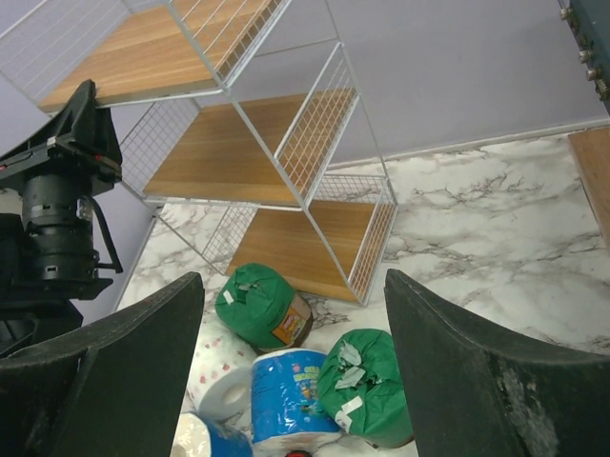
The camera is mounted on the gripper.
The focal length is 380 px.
Prompt: Were the photo printed and hung upside down on a wall, which of the green roll at (360, 392) or the top tier would be seen nearer the floor?
Response: the top tier

Prompt: If I'm looking into the lens and want the green roll at (360, 392) moved next to the green-wrapped paper towel roll at (259, 305), do I move it to my left or right?
Response: right

Prompt: If the image is rotated 180 degrees, which side of the top tier does the green roll at (360, 392) end up on: right or left?
Response: left

Prompt: In a coordinate system for this image where y increases upward, would the top tier get a lower y value than the green roll at (360, 392)?
Response: no

Prompt: Suppose the robot spins its wrist half a turn around the camera's viewing axis. Would the green-wrapped paper towel roll at (259, 305) then appear right or left of the top tier?
Response: left

